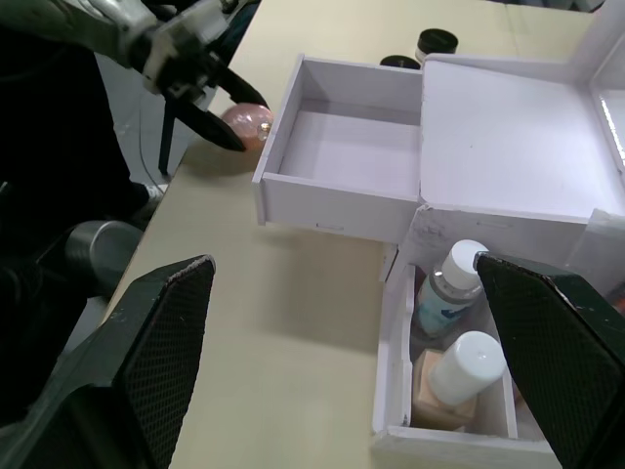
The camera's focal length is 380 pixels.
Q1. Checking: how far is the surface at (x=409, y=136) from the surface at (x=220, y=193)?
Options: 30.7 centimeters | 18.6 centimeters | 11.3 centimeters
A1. 18.6 centimeters

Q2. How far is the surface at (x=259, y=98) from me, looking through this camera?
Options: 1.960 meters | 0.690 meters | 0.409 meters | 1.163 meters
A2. 0.409 meters

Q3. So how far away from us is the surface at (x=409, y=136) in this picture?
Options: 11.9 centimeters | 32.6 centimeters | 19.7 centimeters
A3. 32.6 centimeters

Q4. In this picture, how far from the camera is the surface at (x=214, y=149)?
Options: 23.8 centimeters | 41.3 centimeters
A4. 41.3 centimeters

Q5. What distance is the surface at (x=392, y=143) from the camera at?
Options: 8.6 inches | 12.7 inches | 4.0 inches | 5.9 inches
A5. 12.7 inches

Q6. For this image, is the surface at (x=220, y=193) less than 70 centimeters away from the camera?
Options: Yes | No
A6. Yes

